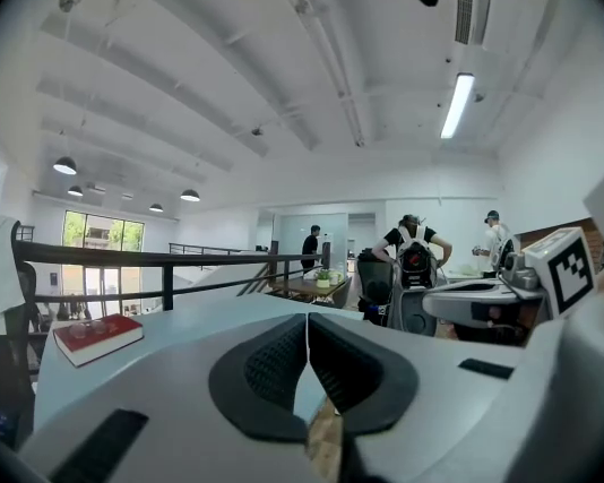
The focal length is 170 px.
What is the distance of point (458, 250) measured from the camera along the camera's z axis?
2579 mm

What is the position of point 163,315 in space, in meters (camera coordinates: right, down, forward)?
(-0.666, 0.359, 0.662)

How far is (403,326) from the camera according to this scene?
116.4cm

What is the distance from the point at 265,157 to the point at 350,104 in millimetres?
3040

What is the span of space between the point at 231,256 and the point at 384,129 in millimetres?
3671

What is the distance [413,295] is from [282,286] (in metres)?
1.240

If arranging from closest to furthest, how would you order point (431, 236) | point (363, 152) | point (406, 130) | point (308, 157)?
point (431, 236)
point (406, 130)
point (363, 152)
point (308, 157)

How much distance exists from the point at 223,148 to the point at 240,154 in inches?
20.97

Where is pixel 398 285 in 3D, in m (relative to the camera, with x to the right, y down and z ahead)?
(0.800, 0.374, 1.281)

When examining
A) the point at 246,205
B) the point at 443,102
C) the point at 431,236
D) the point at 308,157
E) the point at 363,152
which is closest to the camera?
the point at 431,236

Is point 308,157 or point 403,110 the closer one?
point 403,110

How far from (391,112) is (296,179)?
2721 mm

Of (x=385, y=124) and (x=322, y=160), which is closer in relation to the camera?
(x=385, y=124)

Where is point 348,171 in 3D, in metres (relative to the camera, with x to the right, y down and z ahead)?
(1.105, -1.657, 3.743)

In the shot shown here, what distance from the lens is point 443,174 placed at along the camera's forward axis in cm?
275.8

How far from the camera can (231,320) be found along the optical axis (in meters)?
0.753

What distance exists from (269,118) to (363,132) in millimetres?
2003

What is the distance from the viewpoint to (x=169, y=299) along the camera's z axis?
86.9 centimetres

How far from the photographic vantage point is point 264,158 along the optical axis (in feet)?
15.501

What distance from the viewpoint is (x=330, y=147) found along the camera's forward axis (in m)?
3.939

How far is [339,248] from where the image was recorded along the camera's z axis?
17.792 ft

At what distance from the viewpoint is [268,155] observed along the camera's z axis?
463.4cm

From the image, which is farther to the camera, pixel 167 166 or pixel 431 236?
pixel 167 166
